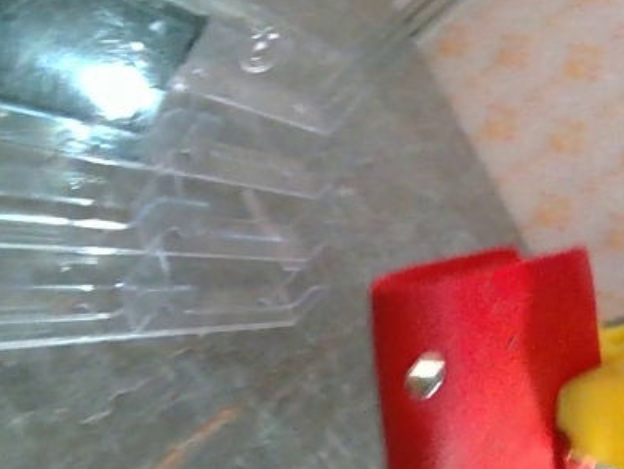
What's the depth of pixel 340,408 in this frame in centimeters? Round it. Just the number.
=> 32
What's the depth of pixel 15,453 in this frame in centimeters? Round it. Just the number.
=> 20
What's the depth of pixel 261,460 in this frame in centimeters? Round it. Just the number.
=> 27
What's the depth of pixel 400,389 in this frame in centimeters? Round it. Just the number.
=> 11
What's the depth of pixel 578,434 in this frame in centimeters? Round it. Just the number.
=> 15
